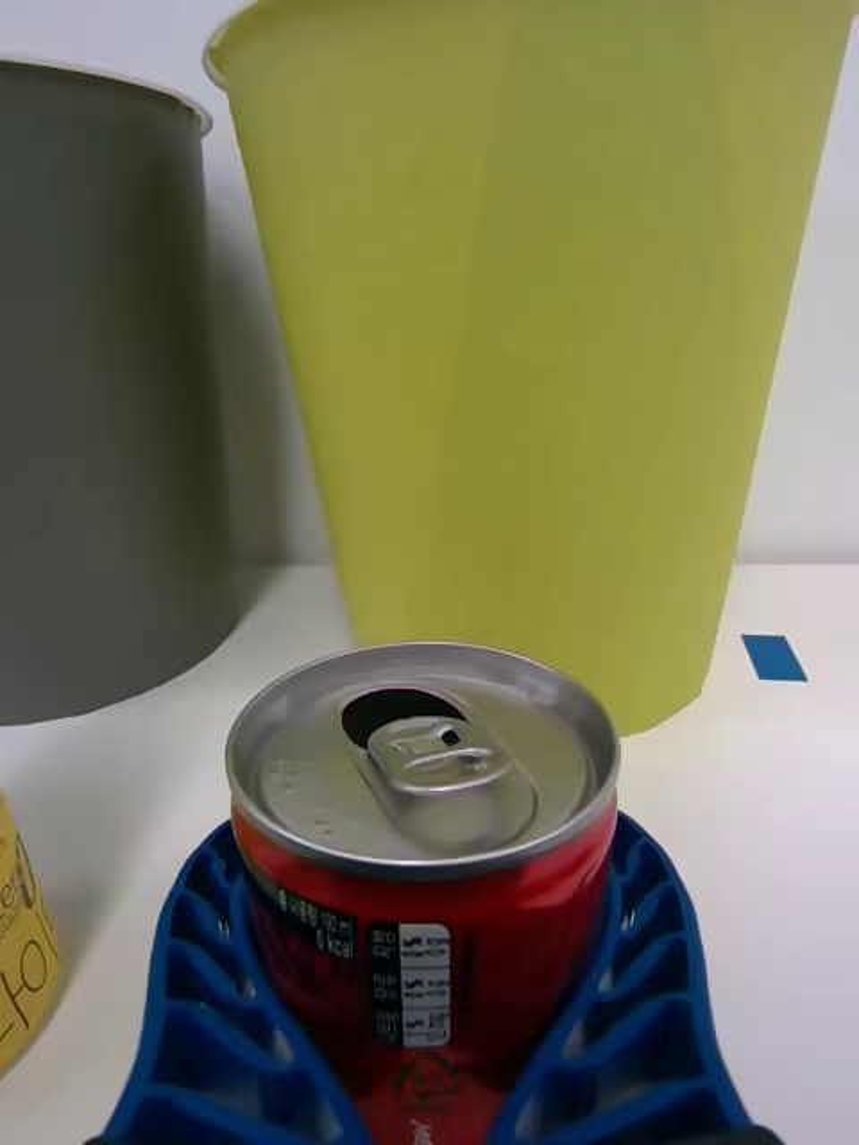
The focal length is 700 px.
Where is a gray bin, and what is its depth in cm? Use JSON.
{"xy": [115, 542], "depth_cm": 27.8}
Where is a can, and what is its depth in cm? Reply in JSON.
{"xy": [425, 868], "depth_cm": 9.1}
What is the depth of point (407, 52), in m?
0.161
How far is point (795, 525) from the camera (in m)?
0.389
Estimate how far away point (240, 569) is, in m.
0.433
